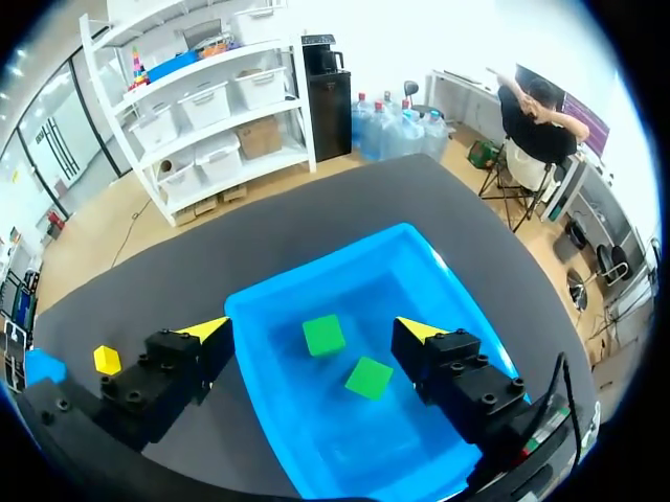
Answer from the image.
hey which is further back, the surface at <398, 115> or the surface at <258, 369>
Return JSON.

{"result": "surface at <398, 115>"}

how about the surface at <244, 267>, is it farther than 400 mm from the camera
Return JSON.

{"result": false}

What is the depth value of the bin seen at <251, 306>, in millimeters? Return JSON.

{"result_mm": 162}

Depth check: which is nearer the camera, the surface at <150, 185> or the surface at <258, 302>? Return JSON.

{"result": "surface at <258, 302>"}

